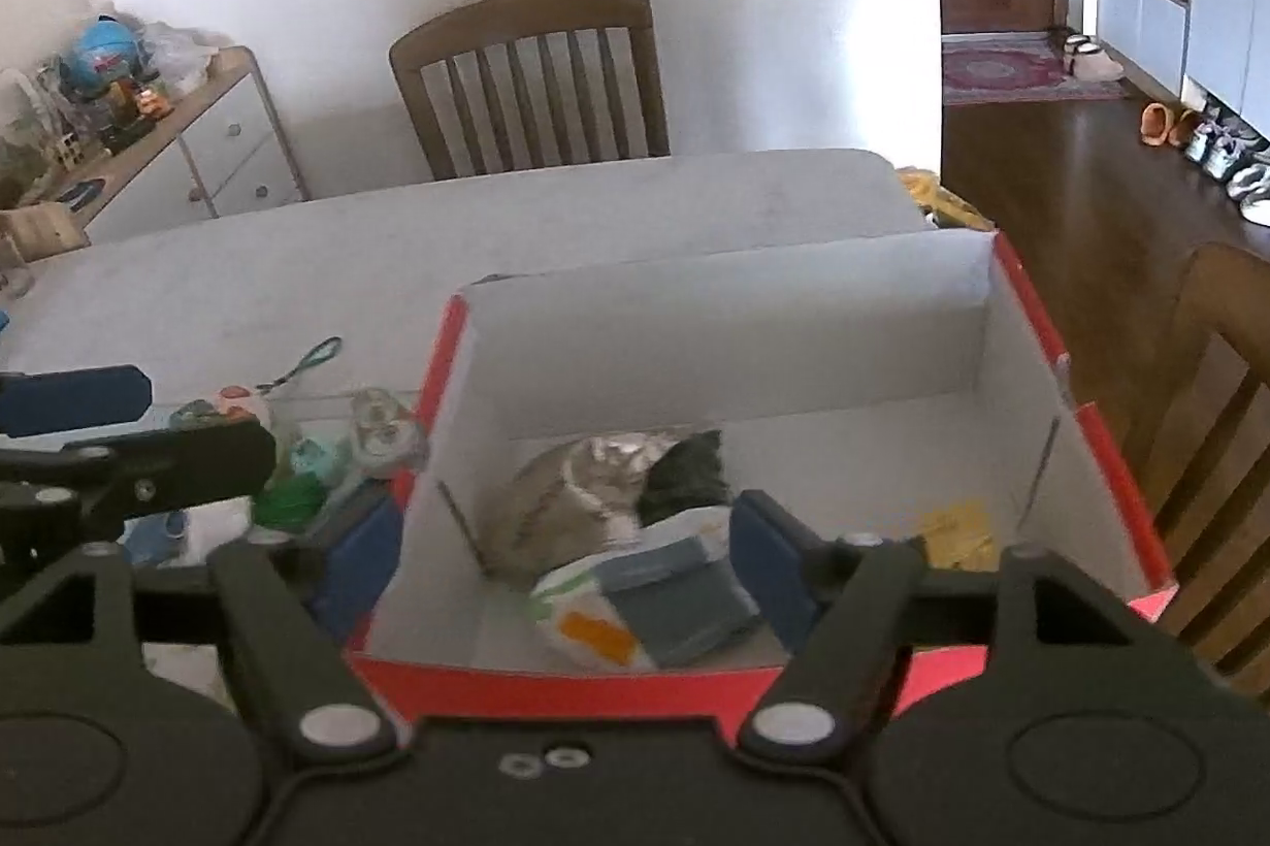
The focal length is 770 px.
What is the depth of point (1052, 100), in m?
2.210
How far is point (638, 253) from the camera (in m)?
0.584
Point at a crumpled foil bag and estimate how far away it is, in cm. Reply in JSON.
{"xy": [575, 499], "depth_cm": 32.6}
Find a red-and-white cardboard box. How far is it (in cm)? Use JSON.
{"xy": [730, 282], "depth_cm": 37.6}
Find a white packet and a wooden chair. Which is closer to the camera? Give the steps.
White packet: at (639, 600), depth ≈ 29.4 cm
Wooden chair: at (535, 86), depth ≈ 131.7 cm
Depths: 29.4 < 131.7
Closer: white packet
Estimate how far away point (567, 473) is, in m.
0.340
